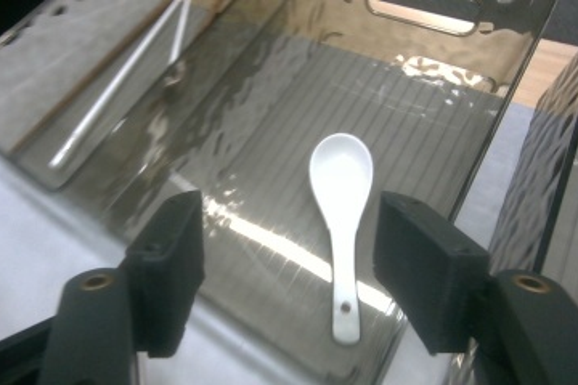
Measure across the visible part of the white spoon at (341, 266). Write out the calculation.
Actual span ≈ 13.5 cm
Edge pixels: (341, 133), (341, 342)
Span in pixels = 342 - 133 = 209 px
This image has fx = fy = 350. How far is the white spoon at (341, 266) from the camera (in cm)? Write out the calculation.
Distance = focal length * actual span / span in pixels = 350 * 13.5 / 209 = 22.6 cm
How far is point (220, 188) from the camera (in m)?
0.269
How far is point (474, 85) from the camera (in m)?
0.271
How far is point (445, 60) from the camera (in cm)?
27.8
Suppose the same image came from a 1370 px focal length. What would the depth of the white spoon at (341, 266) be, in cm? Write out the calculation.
Distance = focal length * actual span / span in pixels = 1370 * 13.5 / 209 = 88.5 cm
